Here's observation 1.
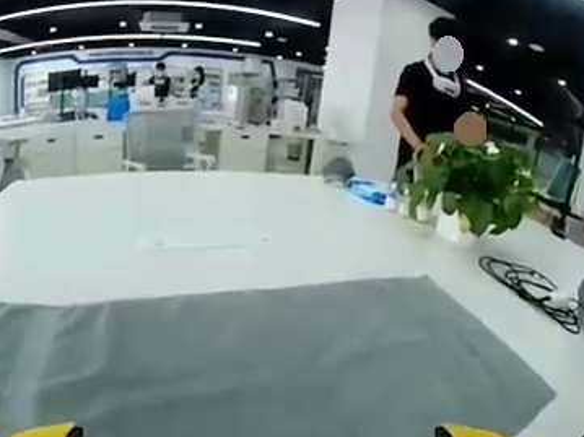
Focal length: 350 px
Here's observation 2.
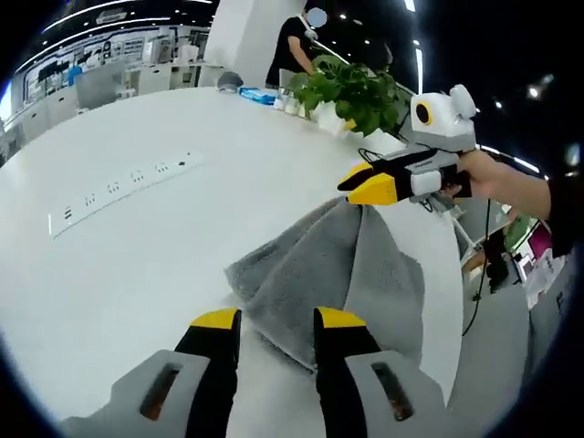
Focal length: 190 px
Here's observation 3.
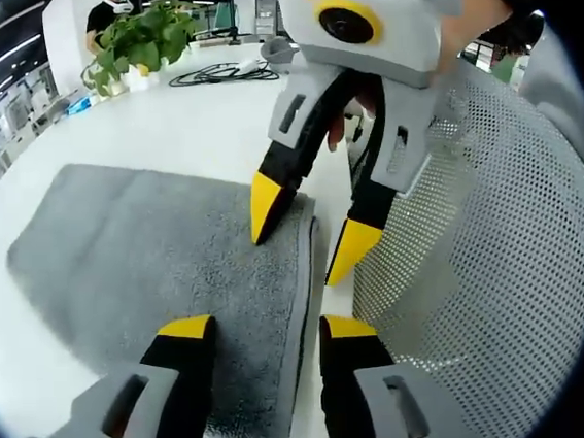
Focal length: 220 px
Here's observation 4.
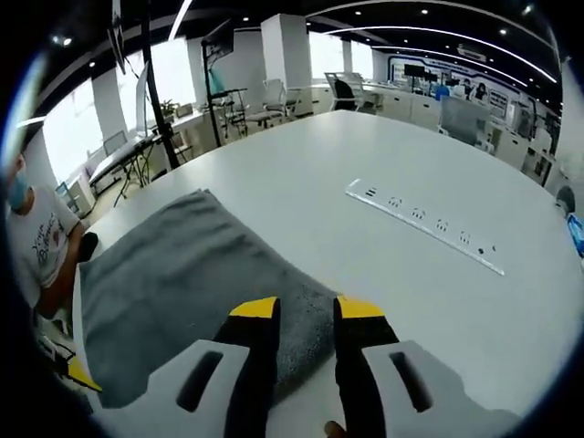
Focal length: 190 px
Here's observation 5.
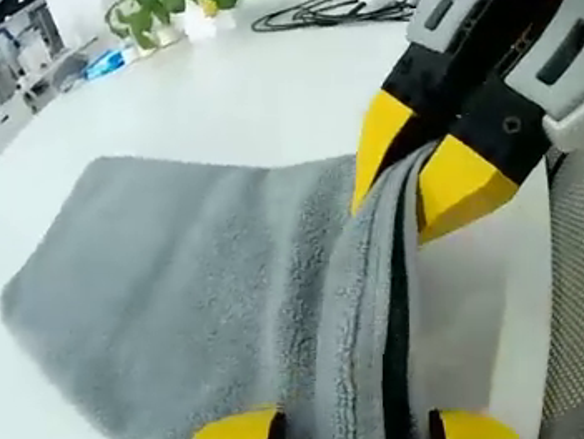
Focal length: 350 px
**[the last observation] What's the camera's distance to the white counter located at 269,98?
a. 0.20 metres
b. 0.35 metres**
b

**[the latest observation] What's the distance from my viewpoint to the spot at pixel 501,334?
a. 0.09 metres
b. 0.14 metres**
b

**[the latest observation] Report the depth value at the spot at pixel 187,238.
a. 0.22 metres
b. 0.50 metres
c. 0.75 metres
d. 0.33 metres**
a

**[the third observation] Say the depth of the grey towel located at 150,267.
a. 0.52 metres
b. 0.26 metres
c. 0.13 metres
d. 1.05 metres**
c

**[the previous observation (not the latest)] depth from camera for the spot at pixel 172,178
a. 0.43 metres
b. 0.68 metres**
a

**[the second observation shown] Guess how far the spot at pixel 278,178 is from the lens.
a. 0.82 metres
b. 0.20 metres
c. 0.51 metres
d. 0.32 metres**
d

